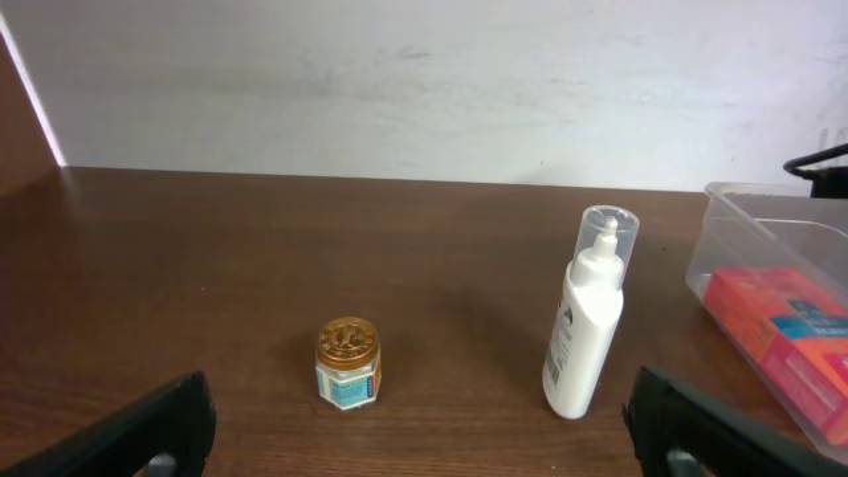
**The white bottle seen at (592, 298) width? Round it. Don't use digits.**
Three centimetres

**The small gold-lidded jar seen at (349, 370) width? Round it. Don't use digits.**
Four centimetres

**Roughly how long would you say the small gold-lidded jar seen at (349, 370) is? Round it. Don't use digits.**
Six centimetres

